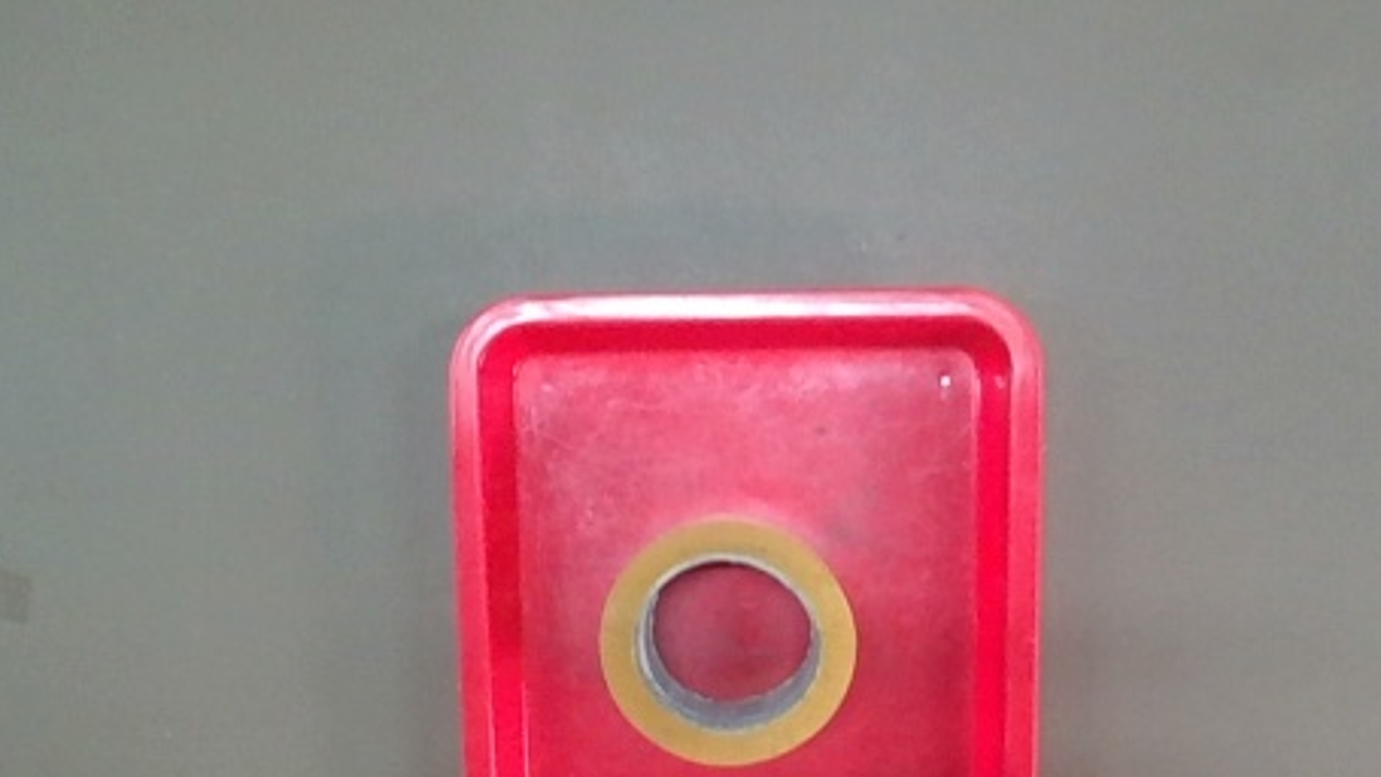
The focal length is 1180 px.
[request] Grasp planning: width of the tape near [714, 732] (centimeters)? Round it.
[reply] 11
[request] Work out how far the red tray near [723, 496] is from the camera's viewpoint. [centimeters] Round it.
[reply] 56
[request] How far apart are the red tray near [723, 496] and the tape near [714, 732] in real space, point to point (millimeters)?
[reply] 113
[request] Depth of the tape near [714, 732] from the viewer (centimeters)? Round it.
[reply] 52
